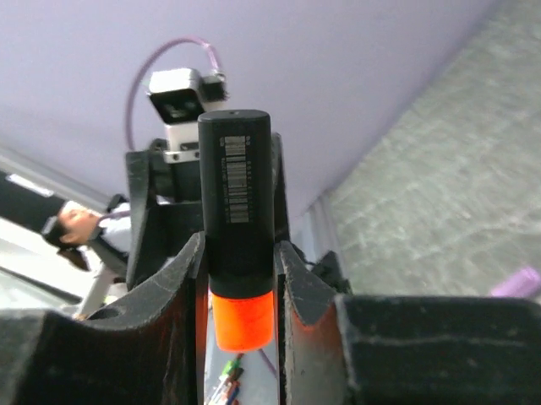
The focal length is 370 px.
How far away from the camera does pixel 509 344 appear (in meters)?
0.032

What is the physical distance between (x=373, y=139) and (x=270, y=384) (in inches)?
20.42

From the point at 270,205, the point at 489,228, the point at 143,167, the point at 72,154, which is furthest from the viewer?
the point at 72,154

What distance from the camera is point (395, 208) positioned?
617mm

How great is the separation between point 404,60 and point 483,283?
1.462ft

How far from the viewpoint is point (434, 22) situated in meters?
0.648

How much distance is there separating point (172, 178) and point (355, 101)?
1.679 feet

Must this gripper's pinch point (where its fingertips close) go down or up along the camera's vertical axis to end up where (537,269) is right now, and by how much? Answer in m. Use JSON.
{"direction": "down", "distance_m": 0.050}

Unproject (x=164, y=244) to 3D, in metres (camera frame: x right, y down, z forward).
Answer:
(-0.089, 0.035, 0.304)

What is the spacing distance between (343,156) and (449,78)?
244 millimetres

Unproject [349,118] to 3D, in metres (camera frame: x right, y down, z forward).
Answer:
(0.160, -0.171, 0.747)

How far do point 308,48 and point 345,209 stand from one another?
32.3 centimetres

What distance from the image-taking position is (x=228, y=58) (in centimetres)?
69.0

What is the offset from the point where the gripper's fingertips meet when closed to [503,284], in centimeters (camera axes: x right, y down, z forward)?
(25.8, 7.0, 24.6)

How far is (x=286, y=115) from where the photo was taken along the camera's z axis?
2.448 ft

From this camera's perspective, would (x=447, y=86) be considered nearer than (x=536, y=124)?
No

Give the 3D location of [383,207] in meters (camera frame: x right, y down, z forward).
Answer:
(0.198, 0.008, 0.649)

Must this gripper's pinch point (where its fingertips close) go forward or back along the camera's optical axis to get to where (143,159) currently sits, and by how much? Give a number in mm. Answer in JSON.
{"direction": "forward", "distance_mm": 158}

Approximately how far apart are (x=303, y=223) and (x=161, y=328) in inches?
31.75

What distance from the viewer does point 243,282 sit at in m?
0.147

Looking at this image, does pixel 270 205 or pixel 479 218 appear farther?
pixel 479 218

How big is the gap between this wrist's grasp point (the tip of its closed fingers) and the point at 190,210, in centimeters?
18.1

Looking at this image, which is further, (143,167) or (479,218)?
(479,218)

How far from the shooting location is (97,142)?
802 mm

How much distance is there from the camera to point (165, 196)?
0.321 m

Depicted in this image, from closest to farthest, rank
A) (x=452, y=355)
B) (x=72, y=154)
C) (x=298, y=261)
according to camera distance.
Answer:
(x=452, y=355)
(x=298, y=261)
(x=72, y=154)

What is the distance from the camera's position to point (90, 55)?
0.700 metres
